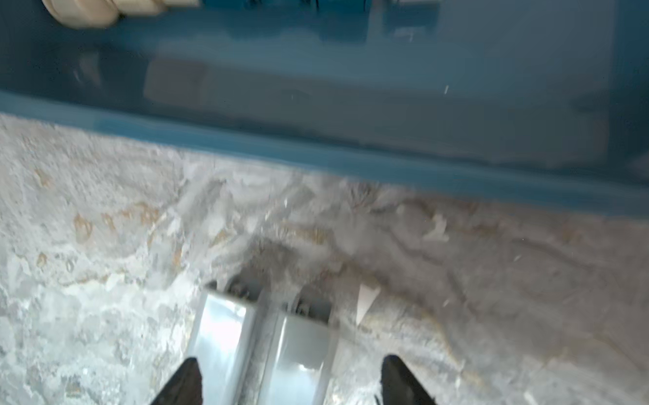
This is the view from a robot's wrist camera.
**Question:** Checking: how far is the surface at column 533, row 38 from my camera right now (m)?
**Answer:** Approximately 0.160 meters.

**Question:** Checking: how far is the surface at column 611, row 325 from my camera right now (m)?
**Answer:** Approximately 0.161 meters.

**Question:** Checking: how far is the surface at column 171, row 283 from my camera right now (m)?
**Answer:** Approximately 0.179 meters.

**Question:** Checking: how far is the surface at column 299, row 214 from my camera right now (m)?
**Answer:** Approximately 0.174 meters.

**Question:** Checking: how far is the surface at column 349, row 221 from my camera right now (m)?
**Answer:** Approximately 0.172 meters.

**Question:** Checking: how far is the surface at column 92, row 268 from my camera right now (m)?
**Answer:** Approximately 0.184 meters.

